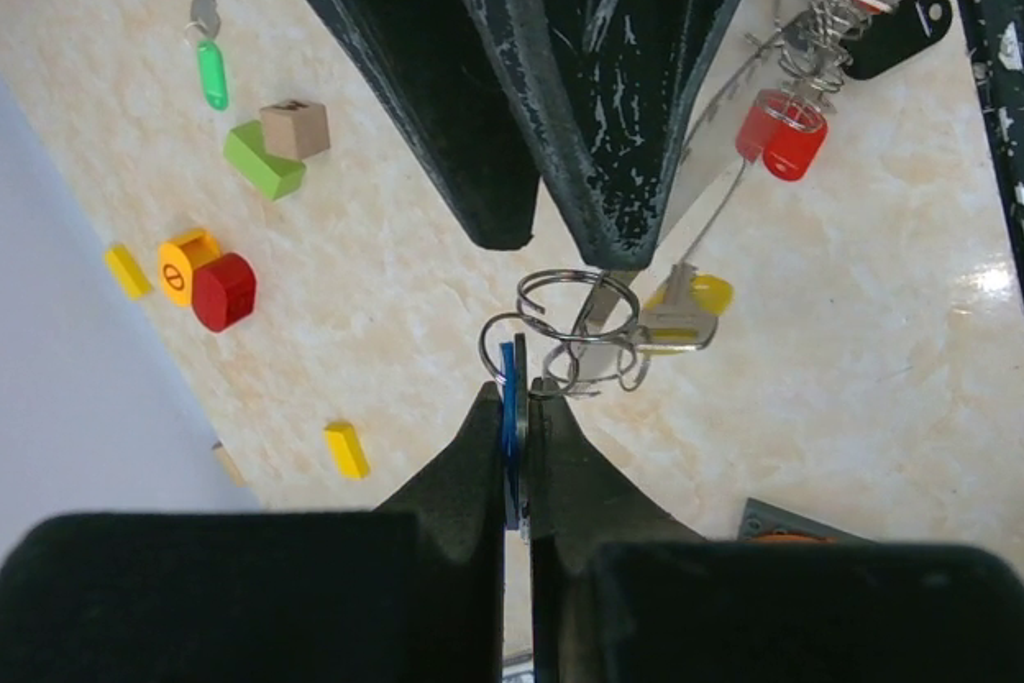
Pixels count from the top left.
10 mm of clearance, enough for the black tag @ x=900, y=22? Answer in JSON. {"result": false}
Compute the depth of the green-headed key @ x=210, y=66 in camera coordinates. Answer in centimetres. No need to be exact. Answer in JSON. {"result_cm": 49}
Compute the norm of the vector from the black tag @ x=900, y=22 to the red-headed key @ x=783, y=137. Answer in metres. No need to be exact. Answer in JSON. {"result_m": 0.06}
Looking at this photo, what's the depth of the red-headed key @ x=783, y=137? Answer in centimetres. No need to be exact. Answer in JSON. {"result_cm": 32}
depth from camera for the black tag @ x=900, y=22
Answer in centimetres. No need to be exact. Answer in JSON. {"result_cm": 28}
